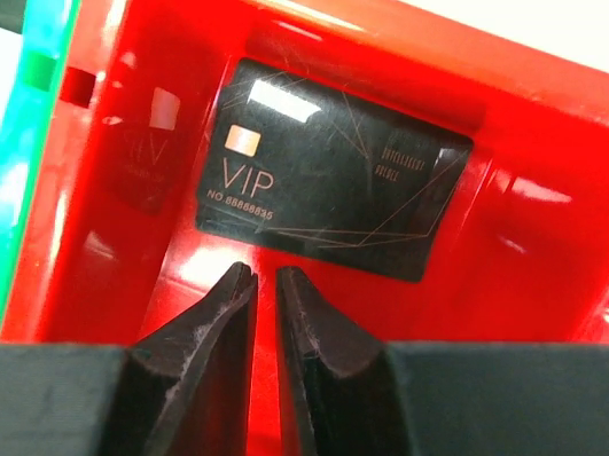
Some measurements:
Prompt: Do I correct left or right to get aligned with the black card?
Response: right

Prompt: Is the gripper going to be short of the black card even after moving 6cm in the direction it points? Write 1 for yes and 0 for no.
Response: 0

